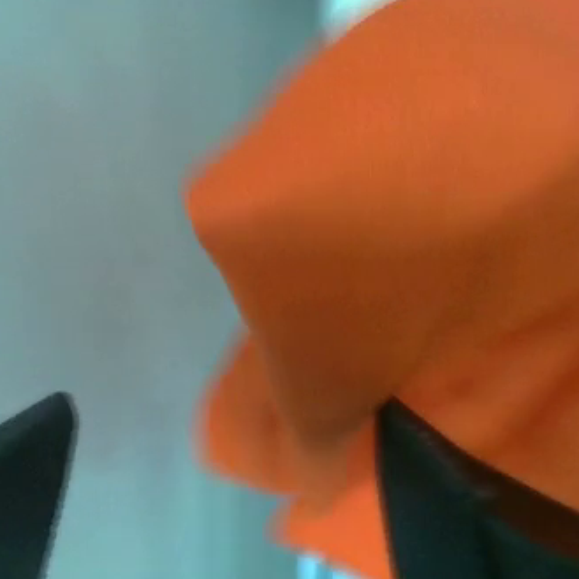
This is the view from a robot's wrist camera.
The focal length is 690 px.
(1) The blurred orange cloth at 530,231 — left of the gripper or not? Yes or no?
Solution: no
